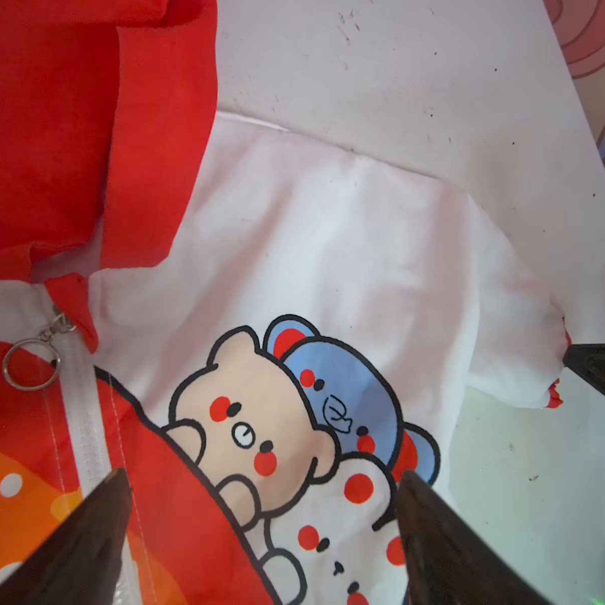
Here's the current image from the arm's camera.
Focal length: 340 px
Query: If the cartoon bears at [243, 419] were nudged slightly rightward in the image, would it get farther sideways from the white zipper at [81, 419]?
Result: yes
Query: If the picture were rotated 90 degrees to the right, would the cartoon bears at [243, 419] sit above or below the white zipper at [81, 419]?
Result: below
